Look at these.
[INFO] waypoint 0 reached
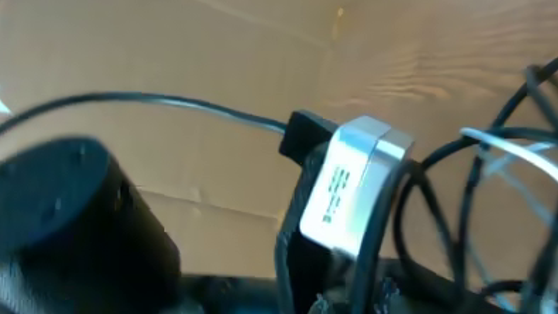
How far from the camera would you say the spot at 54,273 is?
roughly 14.7 centimeters
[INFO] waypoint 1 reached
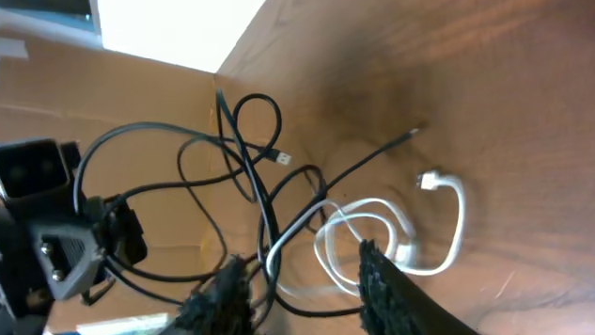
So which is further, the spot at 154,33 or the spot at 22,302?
the spot at 154,33
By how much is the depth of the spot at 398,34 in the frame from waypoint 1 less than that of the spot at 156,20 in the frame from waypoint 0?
57.7 centimeters
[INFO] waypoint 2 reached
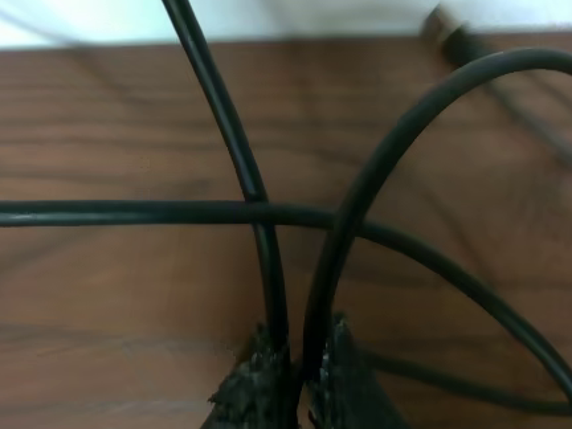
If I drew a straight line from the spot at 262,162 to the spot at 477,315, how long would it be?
roughly 10.2 centimeters
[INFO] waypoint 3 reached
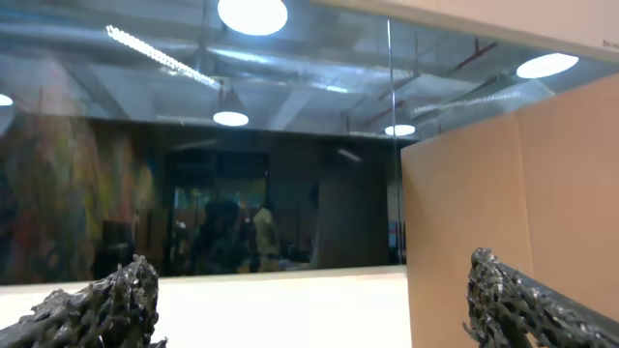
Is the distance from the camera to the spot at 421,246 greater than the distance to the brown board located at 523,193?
yes
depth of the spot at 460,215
roughly 77.1 centimeters
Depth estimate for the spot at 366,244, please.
roughly 108.3 centimeters
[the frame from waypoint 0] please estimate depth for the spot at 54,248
roughly 14.4 centimeters
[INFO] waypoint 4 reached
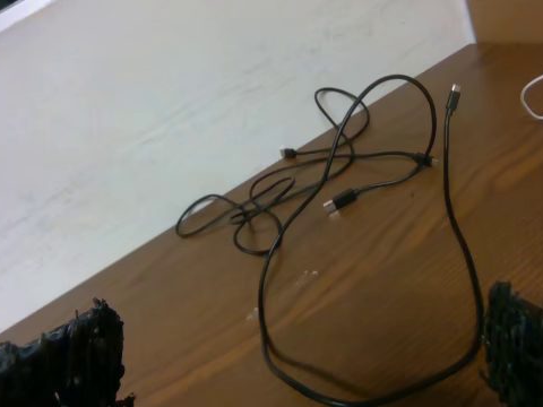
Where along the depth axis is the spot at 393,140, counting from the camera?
roughly 49.9 centimeters
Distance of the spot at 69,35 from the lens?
roughly 50.3 centimeters
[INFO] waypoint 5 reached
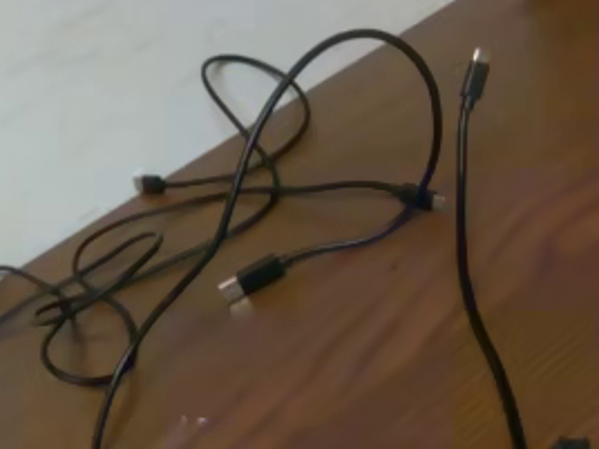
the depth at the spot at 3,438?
roughly 40.1 centimeters
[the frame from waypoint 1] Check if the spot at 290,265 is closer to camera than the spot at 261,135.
yes
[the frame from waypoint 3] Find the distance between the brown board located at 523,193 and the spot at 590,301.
roughly 20.3 centimeters
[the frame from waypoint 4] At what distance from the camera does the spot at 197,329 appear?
roughly 38.8 centimeters
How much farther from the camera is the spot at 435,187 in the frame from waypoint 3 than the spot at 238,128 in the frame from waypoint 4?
25.4 centimeters
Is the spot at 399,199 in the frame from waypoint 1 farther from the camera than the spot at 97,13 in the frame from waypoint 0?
no
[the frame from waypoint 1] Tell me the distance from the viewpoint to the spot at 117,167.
roughly 91.6 centimeters
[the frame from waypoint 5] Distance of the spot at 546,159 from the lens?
roughly 44.5 centimeters
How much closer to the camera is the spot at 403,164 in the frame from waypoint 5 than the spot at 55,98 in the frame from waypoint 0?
38.1 centimeters
